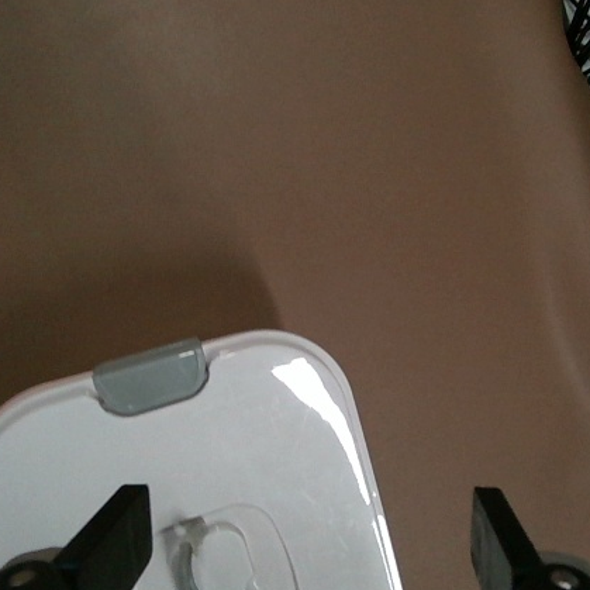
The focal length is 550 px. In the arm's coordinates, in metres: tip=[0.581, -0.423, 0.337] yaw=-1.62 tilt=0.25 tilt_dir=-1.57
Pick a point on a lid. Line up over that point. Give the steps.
Lid: at (241, 431)
Going straight down, the gripper lands at: (255, 387)
Offset right in the image: about -0.010 m
Offset up in the image: about -0.028 m
Image right, in the arm's axes = (cos(yaw), sin(yaw)) = (cos(-1.62), sin(-1.62)) = (-0.049, -0.999)
Image up, in the arm's axes = (-sin(yaw), cos(yaw)) = (0.999, -0.049)
Move = offset right * image right + offset up * image up = -0.010 * (-0.049, -0.999) + (-0.028) * (0.999, -0.049) = (-0.027, 0.011) m
Target = tip + move = (0.581, -0.423) + (-0.027, 0.011) = (0.554, -0.412) m
Distance to move = sqrt((-0.027)^2 + 0.011^2) = 0.029 m
Lined up already (within 0.02 m)? 0.029 >= 0.02, so no
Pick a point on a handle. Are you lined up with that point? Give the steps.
Handle: at (221, 573)
Going straight down, the gripper lands at: (255, 387)
Offset right in the image: about -0.025 m
Offset up in the image: about -0.123 m
Image right, in the arm's axes = (cos(yaw), sin(yaw)) = (cos(-1.62), sin(-1.62)) = (-0.049, -0.999)
Image up, in the arm's axes = (-sin(yaw), cos(yaw)) = (0.999, -0.049)
Move = offset right * image right + offset up * image up = -0.025 * (-0.049, -0.999) + (-0.123) * (0.999, -0.049) = (-0.122, 0.031) m
Target = tip + move = (0.581, -0.423) + (-0.122, 0.031) = (0.459, -0.392) m
Distance to move = sqrt((-0.122)^2 + 0.031^2) = 0.126 m
Lined up (within 0.02 m)? 0.126 >= 0.02, so no
